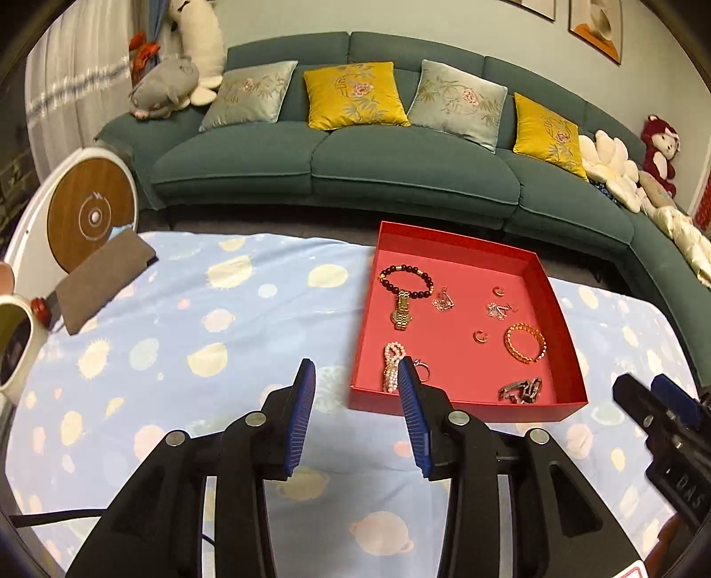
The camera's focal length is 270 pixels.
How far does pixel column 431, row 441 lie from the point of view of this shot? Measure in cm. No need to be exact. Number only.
7

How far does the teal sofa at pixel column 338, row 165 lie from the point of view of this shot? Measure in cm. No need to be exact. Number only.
79

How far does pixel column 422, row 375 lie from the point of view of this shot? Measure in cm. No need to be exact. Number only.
26

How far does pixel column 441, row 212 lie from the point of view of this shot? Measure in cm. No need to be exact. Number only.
88

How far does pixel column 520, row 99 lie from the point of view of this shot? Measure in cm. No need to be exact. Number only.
92

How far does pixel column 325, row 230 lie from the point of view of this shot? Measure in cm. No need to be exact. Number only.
111

